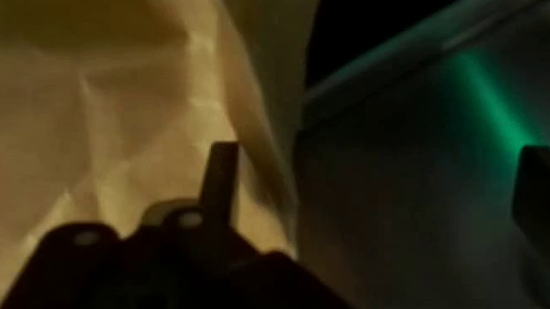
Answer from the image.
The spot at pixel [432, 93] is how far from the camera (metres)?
About 0.239m.
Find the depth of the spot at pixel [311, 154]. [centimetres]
About 24.6cm.
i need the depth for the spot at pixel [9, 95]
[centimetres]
About 15.3cm.
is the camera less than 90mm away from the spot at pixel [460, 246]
No.
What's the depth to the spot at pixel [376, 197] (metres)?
About 0.235m.
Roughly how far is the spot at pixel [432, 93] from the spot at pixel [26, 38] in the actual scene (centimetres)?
About 15.3cm.
